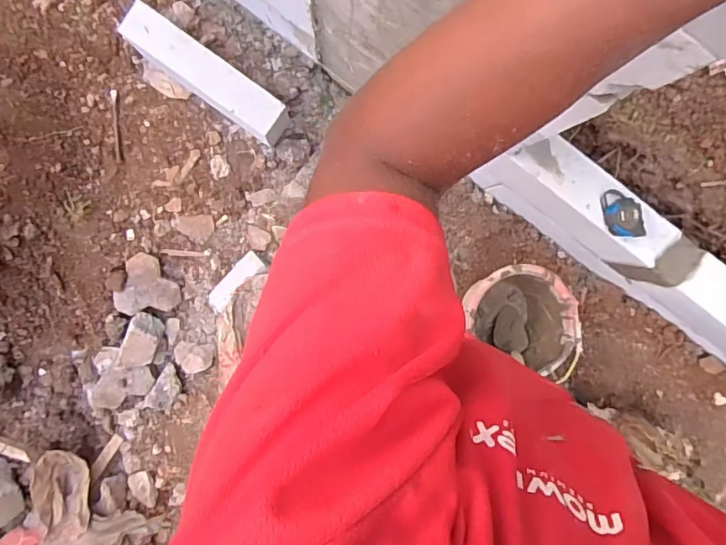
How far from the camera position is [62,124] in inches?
54.61

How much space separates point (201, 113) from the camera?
147.9 centimetres

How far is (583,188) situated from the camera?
3.590ft

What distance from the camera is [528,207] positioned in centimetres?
138.0

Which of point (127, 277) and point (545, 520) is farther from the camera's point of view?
point (127, 277)

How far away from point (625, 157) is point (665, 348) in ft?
1.71

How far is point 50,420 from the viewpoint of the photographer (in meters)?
1.43

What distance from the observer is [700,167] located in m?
1.35

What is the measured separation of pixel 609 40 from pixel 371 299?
146 mm

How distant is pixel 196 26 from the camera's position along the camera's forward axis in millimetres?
1442

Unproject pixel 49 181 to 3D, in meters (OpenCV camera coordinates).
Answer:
(-0.876, -0.255, 1.352)

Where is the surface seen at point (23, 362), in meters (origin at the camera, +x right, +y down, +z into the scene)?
(-0.991, 0.264, 1.403)

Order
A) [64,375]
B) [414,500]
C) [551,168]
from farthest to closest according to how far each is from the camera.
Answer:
[64,375]
[551,168]
[414,500]

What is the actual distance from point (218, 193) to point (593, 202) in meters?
1.03

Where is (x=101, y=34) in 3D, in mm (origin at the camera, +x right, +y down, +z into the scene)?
(-781, -710, 1455)

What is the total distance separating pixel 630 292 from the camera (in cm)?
141.3

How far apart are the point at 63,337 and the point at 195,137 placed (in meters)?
0.71

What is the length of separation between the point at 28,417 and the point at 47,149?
80.5cm

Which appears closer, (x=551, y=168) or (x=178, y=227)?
(x=551, y=168)

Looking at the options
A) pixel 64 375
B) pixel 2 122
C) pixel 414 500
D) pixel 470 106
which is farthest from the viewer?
pixel 64 375

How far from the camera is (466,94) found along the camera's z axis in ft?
0.78

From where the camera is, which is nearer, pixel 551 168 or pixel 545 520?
pixel 545 520

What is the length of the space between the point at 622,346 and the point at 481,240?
0.47 meters
